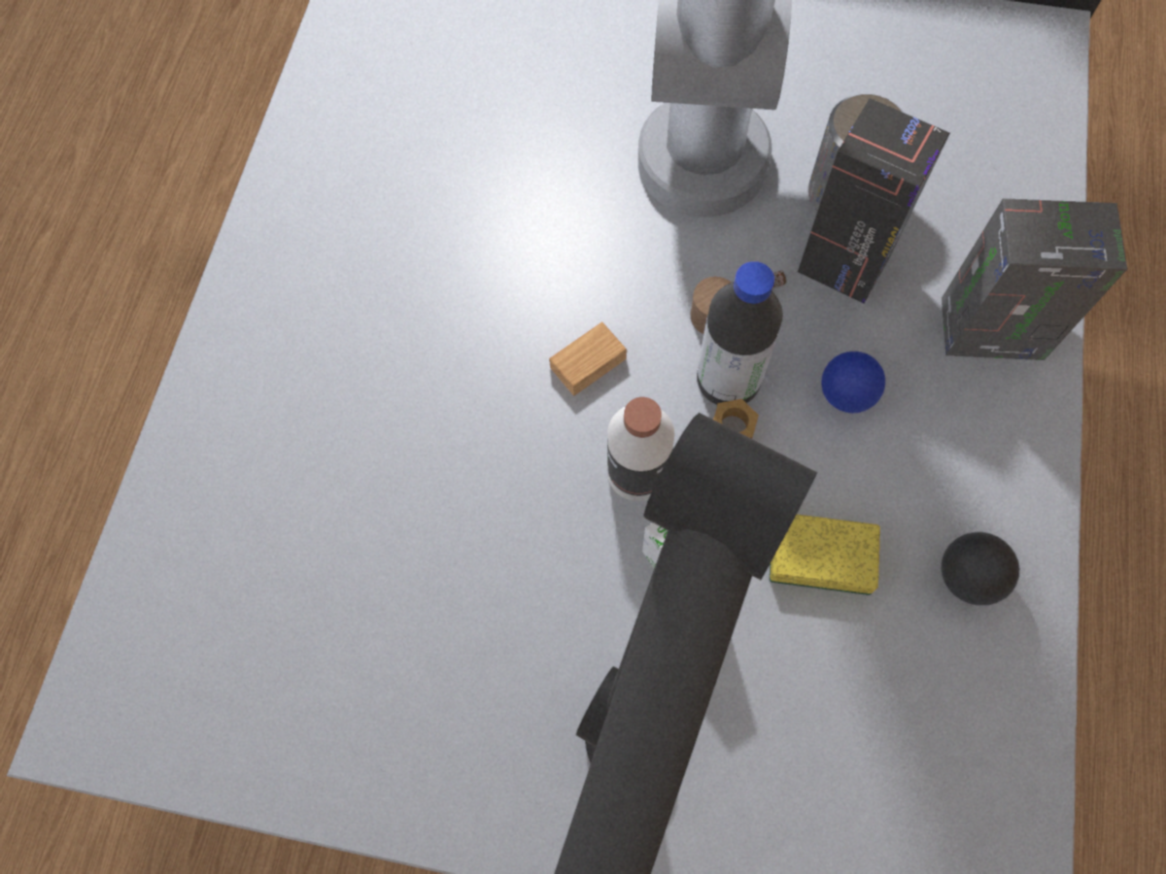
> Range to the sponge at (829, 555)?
33.6 inches
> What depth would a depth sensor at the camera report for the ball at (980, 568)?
32.0 inches
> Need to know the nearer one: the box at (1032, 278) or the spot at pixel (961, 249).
the box at (1032, 278)
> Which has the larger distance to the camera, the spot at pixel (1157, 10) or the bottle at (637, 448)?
the spot at pixel (1157, 10)
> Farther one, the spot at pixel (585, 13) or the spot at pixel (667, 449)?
the spot at pixel (585, 13)
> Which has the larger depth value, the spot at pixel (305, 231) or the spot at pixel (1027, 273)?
the spot at pixel (305, 231)
